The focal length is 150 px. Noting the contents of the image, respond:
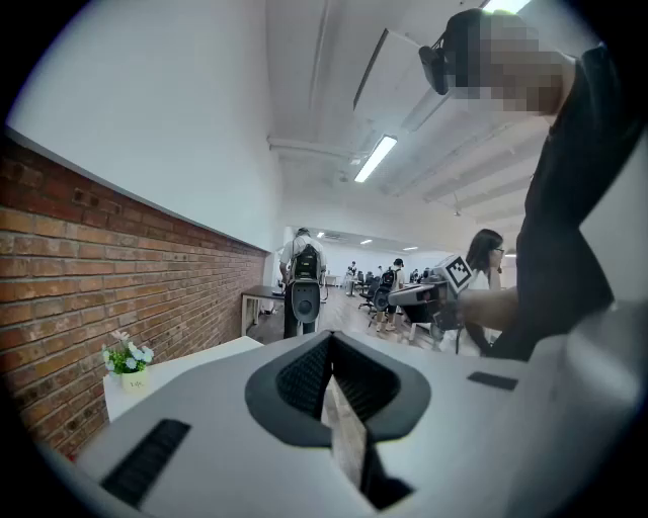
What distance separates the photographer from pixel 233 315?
1715 mm

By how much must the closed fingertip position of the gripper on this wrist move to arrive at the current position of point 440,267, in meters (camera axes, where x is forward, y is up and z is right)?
(0.168, 0.034, 0.231)

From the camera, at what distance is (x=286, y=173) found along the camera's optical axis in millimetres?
3136

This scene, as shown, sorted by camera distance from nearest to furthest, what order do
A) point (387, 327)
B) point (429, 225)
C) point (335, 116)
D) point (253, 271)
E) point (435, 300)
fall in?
point (435, 300) < point (335, 116) < point (253, 271) < point (387, 327) < point (429, 225)

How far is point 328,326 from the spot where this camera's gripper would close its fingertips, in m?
3.310

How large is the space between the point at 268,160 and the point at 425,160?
2759 mm

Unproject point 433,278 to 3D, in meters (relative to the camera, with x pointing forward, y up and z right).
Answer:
(0.296, -0.045, 0.235)

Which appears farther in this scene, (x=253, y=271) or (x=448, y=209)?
(x=448, y=209)

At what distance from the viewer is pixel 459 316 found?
0.823 ft

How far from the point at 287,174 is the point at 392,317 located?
166.22 inches

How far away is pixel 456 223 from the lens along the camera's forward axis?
164.04 inches

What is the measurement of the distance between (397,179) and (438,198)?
1.566 metres

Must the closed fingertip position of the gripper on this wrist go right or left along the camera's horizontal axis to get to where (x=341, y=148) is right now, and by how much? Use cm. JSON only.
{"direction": "right", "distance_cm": 18.4}

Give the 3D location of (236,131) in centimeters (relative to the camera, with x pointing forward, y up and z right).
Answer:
(88.2, 100.0, -70.9)

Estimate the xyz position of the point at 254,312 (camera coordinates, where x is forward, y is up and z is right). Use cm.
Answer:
(265.1, -102.1, -137.4)

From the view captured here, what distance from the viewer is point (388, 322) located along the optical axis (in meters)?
3.412

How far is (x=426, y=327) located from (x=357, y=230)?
287.9 centimetres

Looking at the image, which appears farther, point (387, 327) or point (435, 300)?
point (387, 327)

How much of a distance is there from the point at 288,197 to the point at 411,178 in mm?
2931

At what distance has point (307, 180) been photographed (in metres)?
3.475

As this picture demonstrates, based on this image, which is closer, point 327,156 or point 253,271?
point 327,156

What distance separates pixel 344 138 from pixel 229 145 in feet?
5.852

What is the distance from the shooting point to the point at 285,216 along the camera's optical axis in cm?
356.4

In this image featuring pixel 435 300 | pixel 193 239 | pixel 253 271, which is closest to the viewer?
pixel 435 300

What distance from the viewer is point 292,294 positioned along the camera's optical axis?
1.637 metres

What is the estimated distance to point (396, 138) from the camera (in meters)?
1.488

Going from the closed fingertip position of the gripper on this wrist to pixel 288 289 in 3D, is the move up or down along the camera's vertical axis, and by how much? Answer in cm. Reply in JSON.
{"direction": "down", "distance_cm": 30.7}
